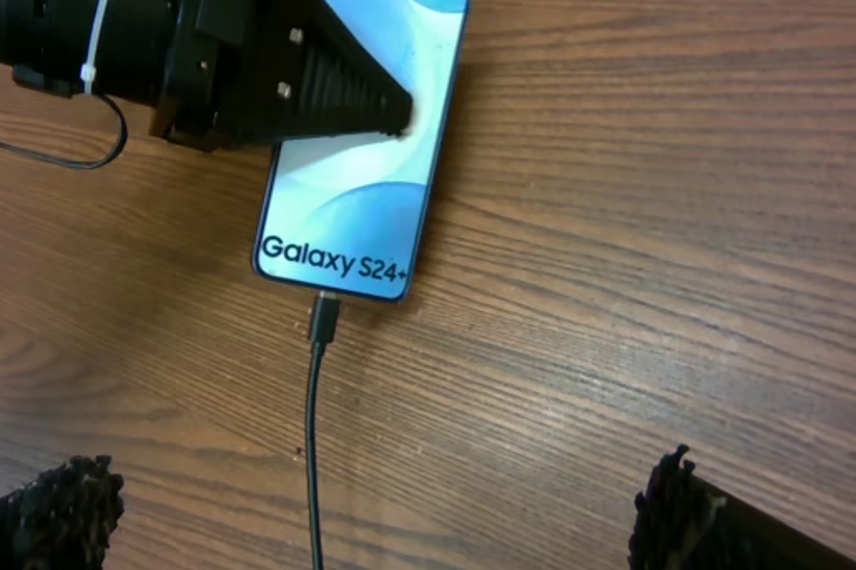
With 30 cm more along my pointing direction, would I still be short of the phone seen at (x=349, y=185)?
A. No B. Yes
A.
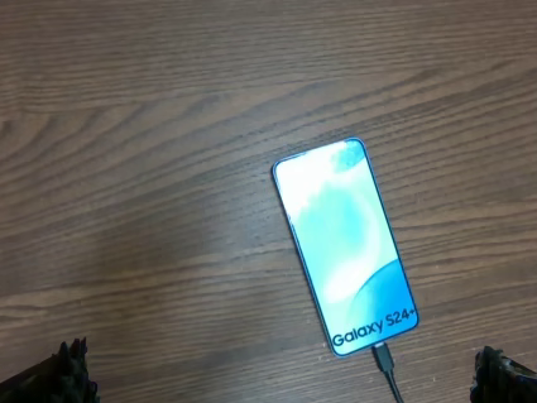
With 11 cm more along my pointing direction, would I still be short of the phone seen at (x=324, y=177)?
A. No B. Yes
B.
